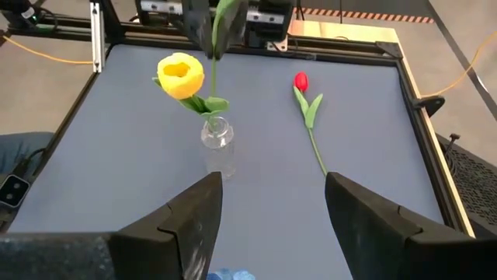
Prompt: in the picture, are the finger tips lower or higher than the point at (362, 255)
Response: higher

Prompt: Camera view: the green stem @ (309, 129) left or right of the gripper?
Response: right

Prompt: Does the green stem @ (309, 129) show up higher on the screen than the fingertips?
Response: yes

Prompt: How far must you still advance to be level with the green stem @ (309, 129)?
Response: roughly 41.9cm

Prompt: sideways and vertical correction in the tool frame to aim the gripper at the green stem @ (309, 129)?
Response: right by 11.1cm, then down by 10.8cm

